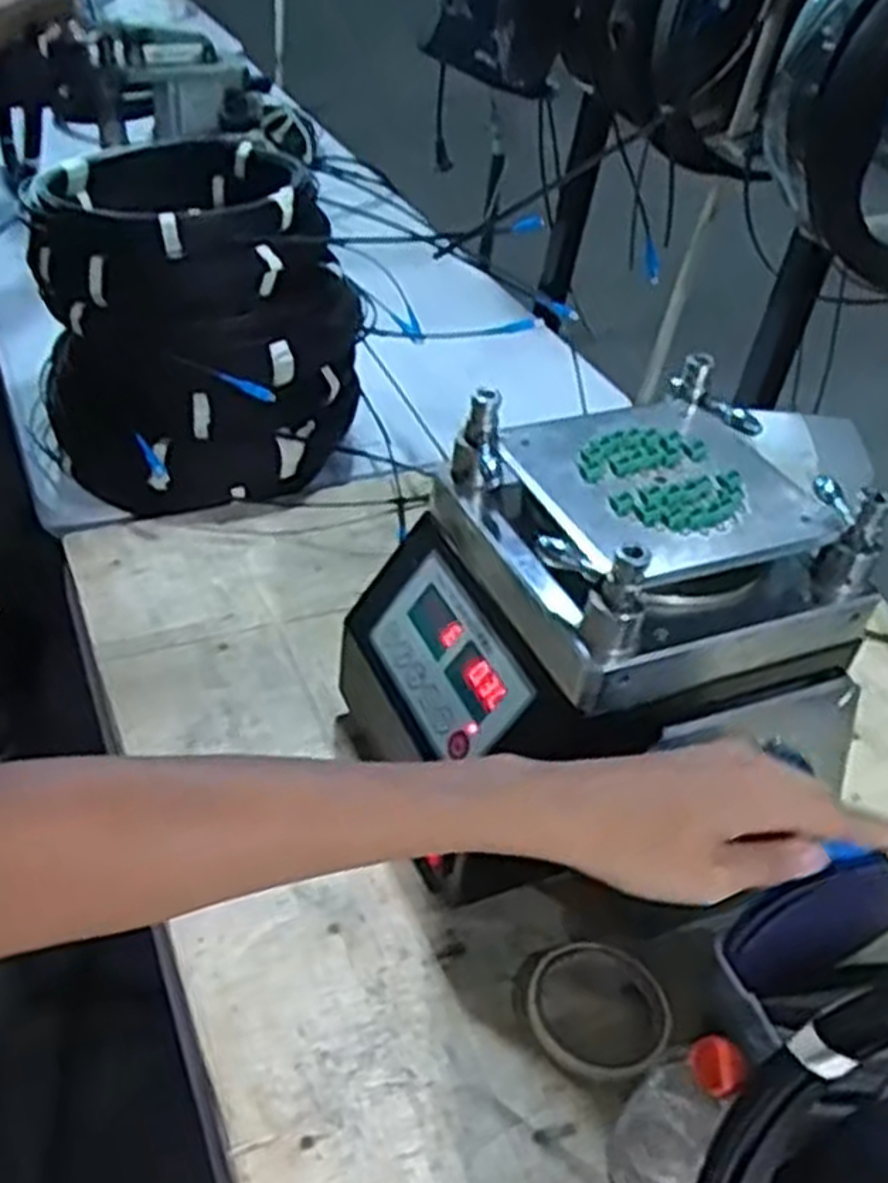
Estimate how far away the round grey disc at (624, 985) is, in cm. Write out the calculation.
Edges: (517, 1010), (671, 1010)
Real size ~ 10.0 cm
Size in the image = 671 - 517 = 154 px
Focal length ~ 1040 px
Distance = focal length * real size / size in the image = 1040 * 10.0 / 154 = 67.5 cm
